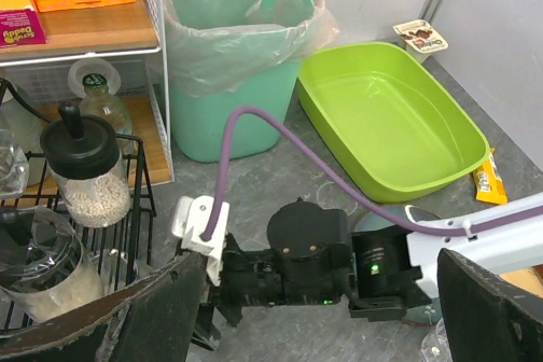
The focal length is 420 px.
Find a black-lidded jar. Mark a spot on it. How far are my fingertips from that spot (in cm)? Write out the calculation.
Where the fingertips would meet: pixel (317, 261), depth: about 14.9 cm
Black-lidded jar: pixel (79, 144), depth: about 37.3 cm
Ahead = object depth - fingertip depth = 37.3 - 14.9 = 22.4 cm
Right of the fingertips: about -21.6 cm
Down from the fingertips: about -7.4 cm
Straight-line distance = sqrt(ahead^2 + right^2 + down^2) = sqrt(22.4^2 + (-21.6)^2 + (-7.4)^2) = 32.0 cm
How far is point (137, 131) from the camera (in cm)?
67.7
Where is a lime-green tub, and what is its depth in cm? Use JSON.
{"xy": [390, 124], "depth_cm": 86.3}
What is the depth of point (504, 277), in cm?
71.2
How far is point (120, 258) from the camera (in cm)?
54.4
